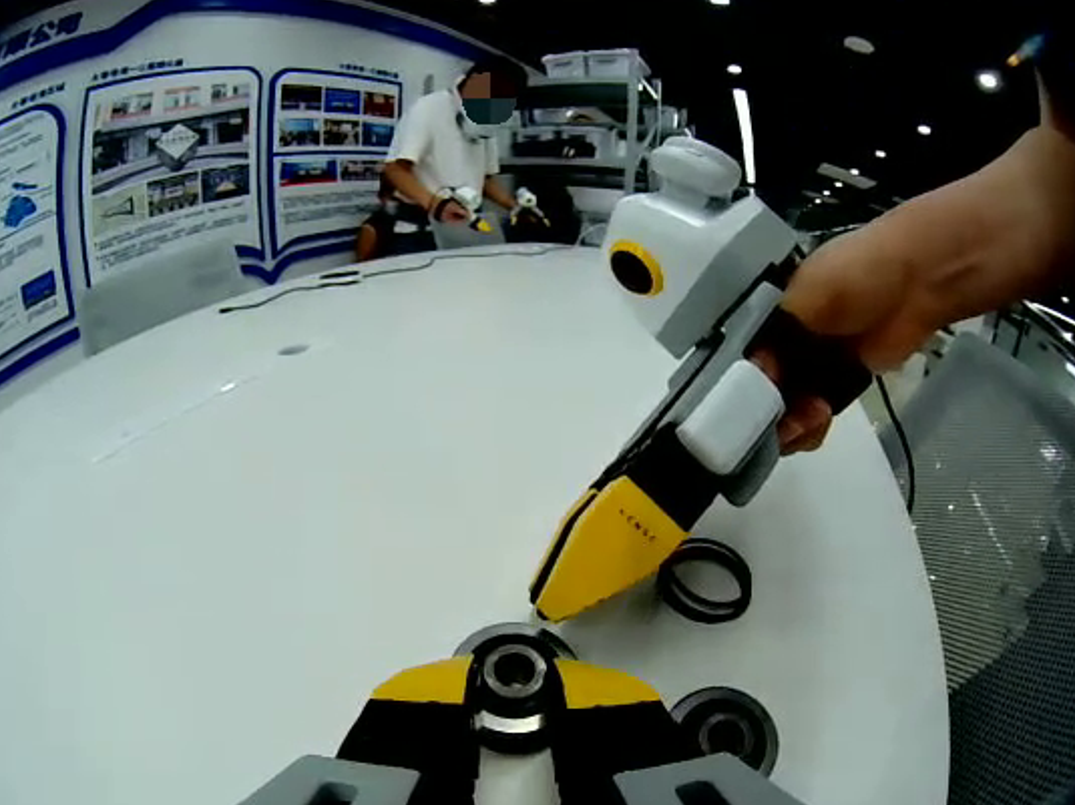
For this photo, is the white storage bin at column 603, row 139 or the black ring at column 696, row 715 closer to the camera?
That's the black ring.
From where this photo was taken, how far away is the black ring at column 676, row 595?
Close to 16.5 centimeters.
